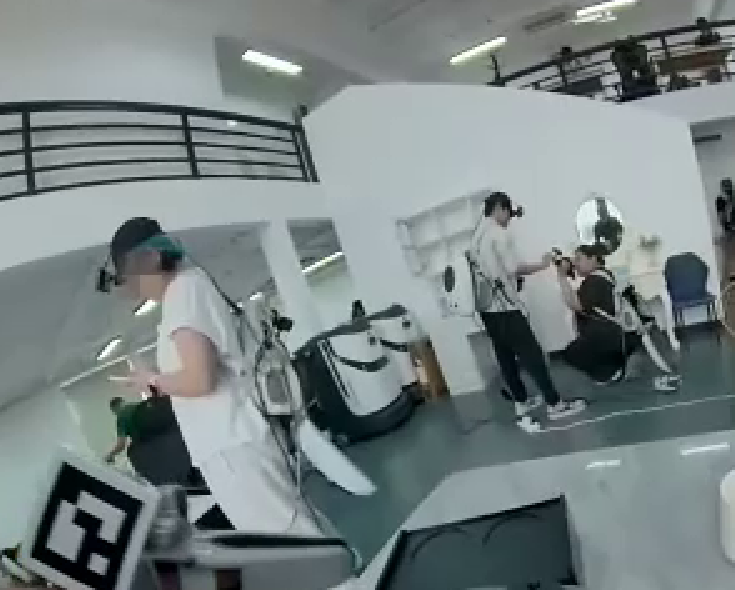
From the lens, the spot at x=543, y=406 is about 253 cm away.
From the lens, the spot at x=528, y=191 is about 340 cm away.
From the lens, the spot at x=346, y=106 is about 440 cm away.
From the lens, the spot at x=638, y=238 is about 289 cm away.
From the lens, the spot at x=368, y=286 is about 438 cm away.
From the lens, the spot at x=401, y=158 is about 405 cm away.
